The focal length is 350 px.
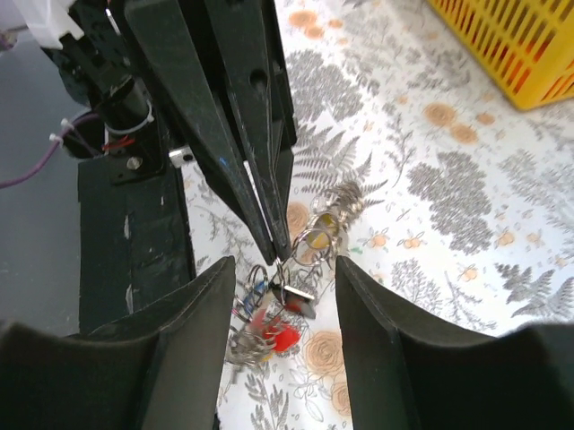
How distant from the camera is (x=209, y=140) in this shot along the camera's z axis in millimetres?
155

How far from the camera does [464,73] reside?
47.8 cm

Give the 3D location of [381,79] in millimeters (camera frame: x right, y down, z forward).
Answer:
(130, -193, 485)

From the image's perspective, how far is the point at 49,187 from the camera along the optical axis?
0.447m

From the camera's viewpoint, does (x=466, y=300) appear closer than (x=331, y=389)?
No

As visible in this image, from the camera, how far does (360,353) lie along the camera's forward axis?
9.6cm

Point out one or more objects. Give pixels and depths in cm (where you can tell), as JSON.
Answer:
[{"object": "keyring", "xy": [332, 216]}, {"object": "keys", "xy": [267, 334], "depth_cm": 32.5}]

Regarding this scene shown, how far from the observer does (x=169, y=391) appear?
0.225 ft

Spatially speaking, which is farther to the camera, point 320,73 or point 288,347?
point 320,73

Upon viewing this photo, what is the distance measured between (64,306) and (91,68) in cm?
25.0

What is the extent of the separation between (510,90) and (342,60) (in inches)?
8.79

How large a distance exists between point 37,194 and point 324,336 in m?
0.396

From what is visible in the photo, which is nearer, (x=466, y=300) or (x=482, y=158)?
(x=466, y=300)

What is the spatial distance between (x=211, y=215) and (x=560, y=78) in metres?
0.413

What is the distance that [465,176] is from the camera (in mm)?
401

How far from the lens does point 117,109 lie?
422 mm

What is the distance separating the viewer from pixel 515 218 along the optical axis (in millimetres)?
372

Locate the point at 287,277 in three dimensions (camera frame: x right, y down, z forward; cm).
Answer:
(0.0, 5.9, 36.0)
